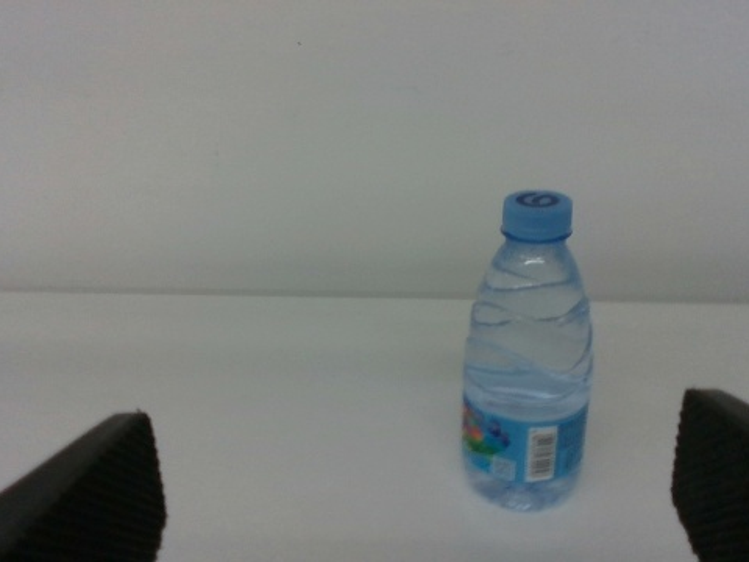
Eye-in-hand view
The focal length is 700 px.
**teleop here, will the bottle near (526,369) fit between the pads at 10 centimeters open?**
Yes.

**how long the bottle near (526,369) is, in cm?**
16.8 centimeters.

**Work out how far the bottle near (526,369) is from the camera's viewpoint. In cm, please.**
33.9 centimeters.

